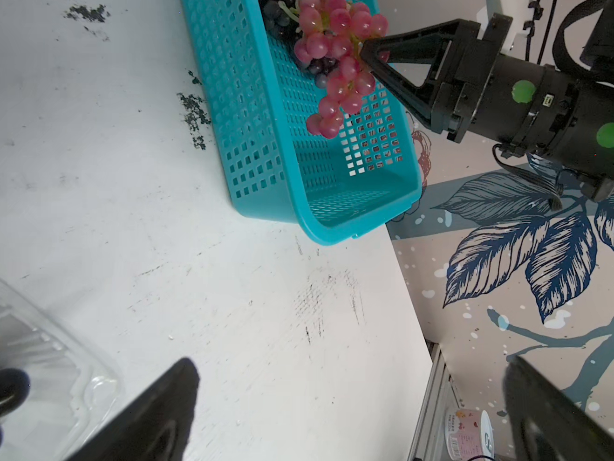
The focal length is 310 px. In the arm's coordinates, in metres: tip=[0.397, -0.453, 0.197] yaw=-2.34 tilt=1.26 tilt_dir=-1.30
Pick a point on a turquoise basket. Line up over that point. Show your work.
Turquoise basket: at (336, 185)
Spot straight below the gripper: (89, 373)
Offset right in the image ≈ 0.215 m
Offset up in the image ≈ 0.212 m
Image right, in the arm's axes = (cos(yaw), sin(yaw)) = (cos(-2.34), sin(-2.34)) = (-0.696, -0.718)
Image up, in the arm's axes = (-sin(yaw), cos(yaw)) = (0.718, -0.696)
Move = offset right · image right + offset up · image up = 0.215 · (-0.696, -0.718) + 0.212 · (0.718, -0.696) = (0.003, -0.302) m
Target = tip + move = (0.397, -0.453) + (0.003, -0.302) = (0.400, -0.755) m
Distance to move = √(0.003² + (-0.302)²) = 0.302 m
Lined up before moving (within 0.02 m)? 0.302 ≥ 0.02, so no
